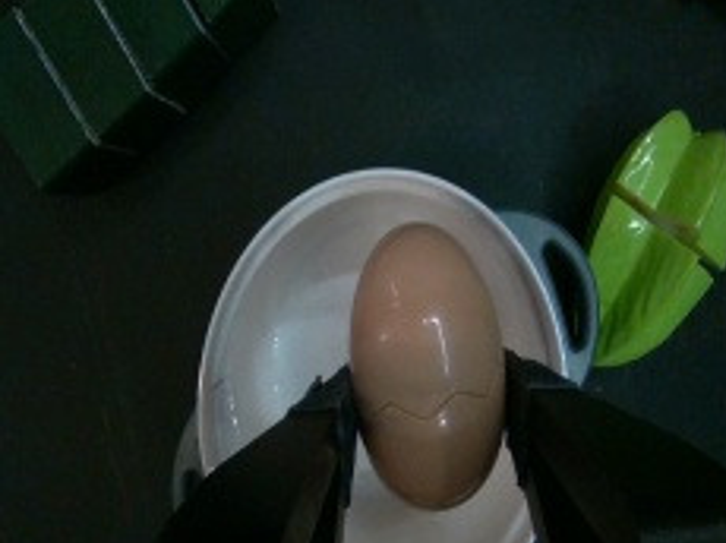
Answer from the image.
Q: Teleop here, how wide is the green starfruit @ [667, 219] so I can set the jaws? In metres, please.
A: around 0.048 metres
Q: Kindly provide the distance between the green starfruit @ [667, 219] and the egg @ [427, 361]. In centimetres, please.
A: around 11.7 centimetres
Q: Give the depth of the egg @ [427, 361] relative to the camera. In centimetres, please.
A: around 10.9 centimetres
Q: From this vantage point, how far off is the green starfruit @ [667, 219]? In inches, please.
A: around 7.0 inches
